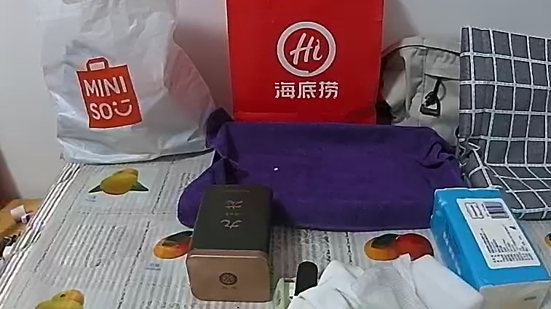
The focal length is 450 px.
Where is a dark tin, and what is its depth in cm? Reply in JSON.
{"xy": [231, 254], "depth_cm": 41.7}
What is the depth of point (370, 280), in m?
0.38
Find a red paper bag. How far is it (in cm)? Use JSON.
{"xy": [306, 47], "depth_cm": 63.1}
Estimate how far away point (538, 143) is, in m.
0.66
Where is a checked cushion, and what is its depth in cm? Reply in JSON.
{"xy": [527, 119], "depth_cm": 64.4}
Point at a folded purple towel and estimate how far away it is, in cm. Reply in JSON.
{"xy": [322, 174], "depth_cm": 64.1}
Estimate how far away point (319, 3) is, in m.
0.60
